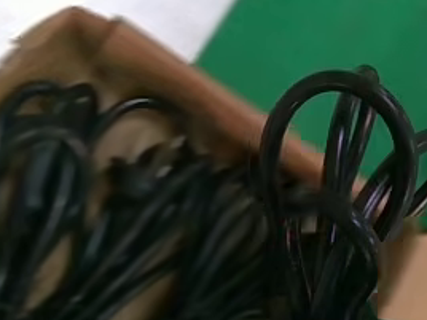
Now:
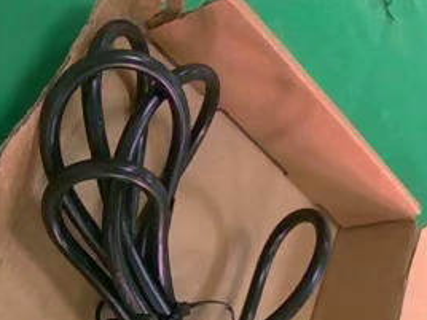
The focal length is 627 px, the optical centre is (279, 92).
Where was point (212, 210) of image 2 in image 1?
out of view
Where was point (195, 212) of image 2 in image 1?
out of view
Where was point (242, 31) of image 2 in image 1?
out of view
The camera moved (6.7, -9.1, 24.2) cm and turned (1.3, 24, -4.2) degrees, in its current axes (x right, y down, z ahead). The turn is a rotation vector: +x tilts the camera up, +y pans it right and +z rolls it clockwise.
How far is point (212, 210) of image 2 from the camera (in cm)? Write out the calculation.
In image 1: out of view, so can't triangulate
Depth by eye: about 30.3 cm
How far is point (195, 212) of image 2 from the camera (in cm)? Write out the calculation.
In image 1: out of view, so can't triangulate
Depth by eye: about 29.4 cm
